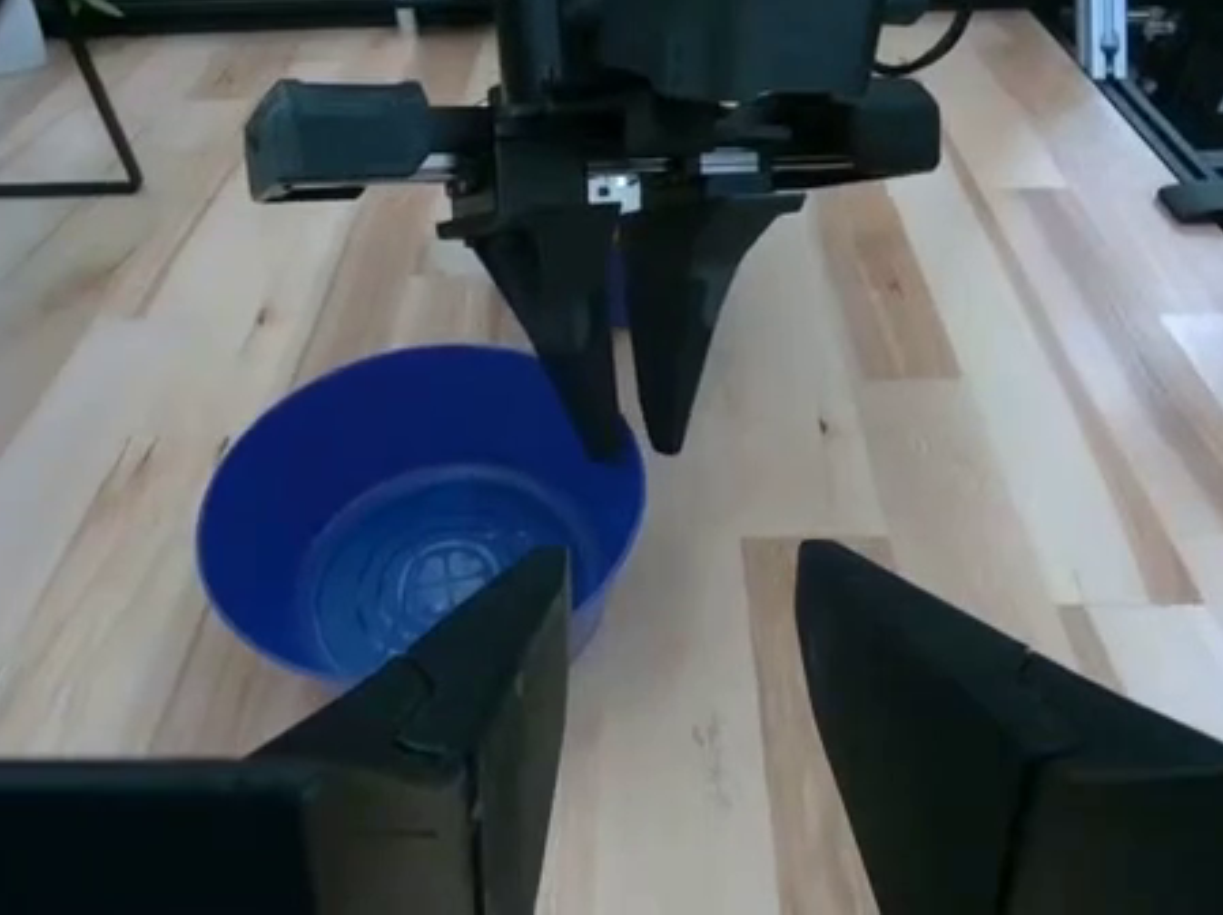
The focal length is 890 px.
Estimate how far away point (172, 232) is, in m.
0.42
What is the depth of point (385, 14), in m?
0.60
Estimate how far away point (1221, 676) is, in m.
0.24
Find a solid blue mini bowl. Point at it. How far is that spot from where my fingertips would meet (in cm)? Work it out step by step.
Where the fingertips would meet: at (693, 588), depth: about 11.0 cm
Solid blue mini bowl: at (407, 475), depth: about 28.4 cm
Forward = object depth - fingertip depth = 28.4 - 11.0 = 17.4 cm
Right of the fingertips: about -7.6 cm
Down from the fingertips: about -0.6 cm
Distance = sqrt(forward^2 + right^2 + down^2) = sqrt(17.4^2 + (-7.6)^2 + (-0.6)^2) = 19.0 cm
